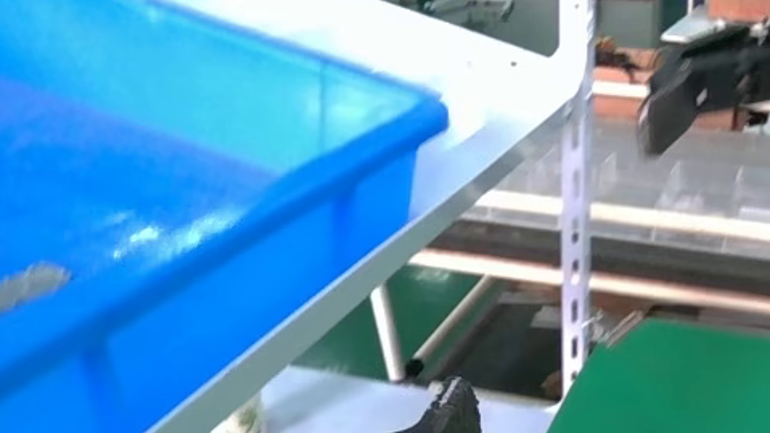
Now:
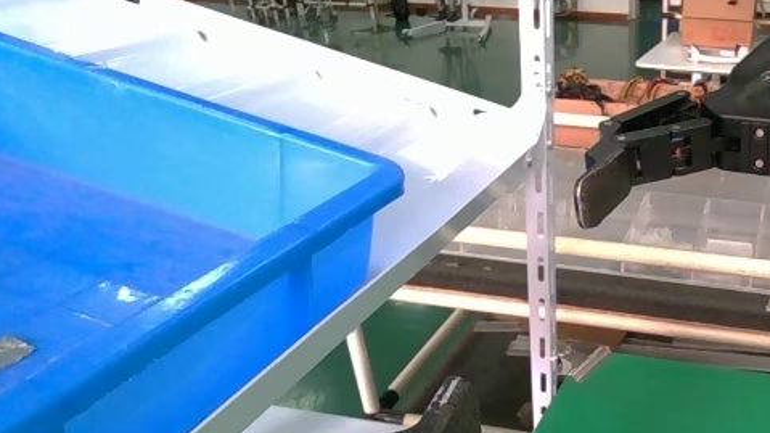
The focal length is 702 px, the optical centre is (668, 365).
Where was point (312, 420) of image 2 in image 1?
[337, 385]
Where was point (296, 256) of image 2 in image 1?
[340, 184]
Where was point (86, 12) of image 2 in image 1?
out of view
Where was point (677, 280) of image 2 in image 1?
[708, 249]
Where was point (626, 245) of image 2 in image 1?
[658, 211]
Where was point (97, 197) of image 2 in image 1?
[131, 134]
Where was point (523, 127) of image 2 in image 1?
[561, 78]
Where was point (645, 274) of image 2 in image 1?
[676, 242]
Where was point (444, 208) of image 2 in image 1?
[484, 154]
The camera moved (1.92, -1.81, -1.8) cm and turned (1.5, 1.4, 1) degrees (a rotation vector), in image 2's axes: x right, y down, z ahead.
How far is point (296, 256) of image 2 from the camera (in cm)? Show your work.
In image 1: (340, 184)
Lens distortion: small
With the camera's turn undone = (340, 184) rotated by (-1.5, -1.4, -1) degrees = (318, 207)
Shift in y = 207 - 256 = -49 px
Pixels from centre = 207 - 365 = -158 px
Depth = (focal length * move down - pixels from centre * move ahead) / shift = (702 * (-1.81) - (-158) * (-1.8)) / (-49) = (-1270.62 - 284.4) / (-49) = -1555.02 / (-49) = 31.7 cm
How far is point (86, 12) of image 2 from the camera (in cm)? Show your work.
In image 1: out of view, so can't triangulate
Estimated depth ~ 59.3 cm
